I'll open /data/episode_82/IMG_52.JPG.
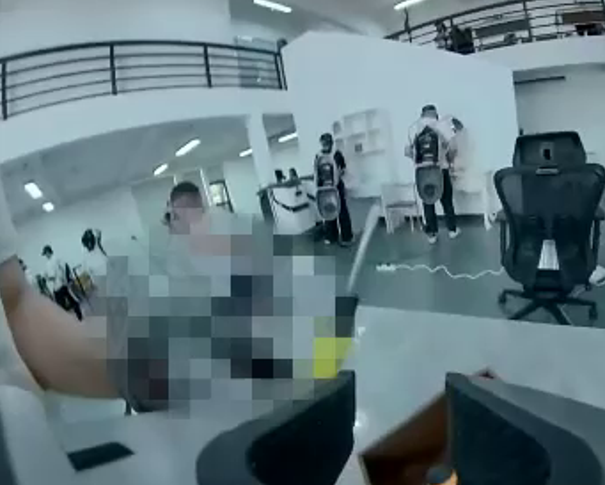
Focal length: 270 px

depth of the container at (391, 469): 0.25 metres
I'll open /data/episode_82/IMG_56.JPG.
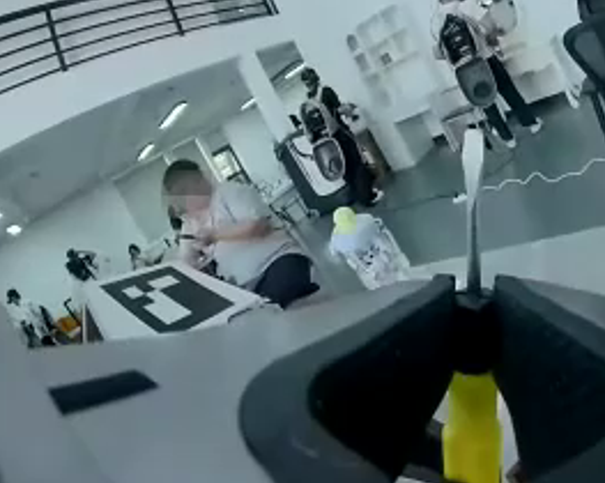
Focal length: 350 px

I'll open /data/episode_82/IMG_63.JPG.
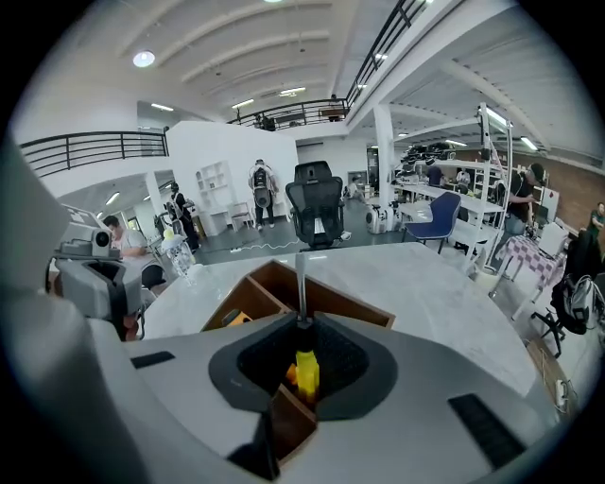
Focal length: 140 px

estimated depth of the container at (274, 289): 0.25 metres
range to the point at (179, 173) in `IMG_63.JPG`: 3.18 metres
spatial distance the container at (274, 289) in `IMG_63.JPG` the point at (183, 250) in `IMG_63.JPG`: 0.46 metres
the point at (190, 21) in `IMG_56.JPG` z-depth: 4.40 metres
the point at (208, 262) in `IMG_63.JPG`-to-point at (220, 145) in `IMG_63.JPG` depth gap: 0.66 metres
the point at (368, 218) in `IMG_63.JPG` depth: 2.31 metres
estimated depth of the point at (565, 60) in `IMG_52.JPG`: 2.35 metres
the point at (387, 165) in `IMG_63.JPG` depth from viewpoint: 2.42 metres
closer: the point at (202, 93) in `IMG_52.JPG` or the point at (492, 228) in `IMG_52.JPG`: The point at (492, 228) in `IMG_52.JPG`
